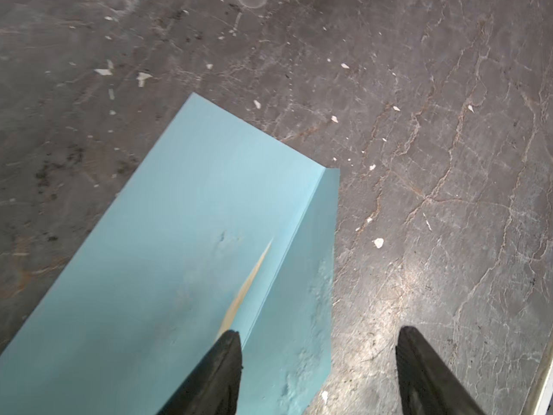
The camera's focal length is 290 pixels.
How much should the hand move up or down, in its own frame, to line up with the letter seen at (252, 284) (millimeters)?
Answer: down: 49 mm
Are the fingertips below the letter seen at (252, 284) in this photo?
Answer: yes
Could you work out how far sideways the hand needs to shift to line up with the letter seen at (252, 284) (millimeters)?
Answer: left: 42 mm
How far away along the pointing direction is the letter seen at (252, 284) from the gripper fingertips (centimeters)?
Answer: 7.7 cm
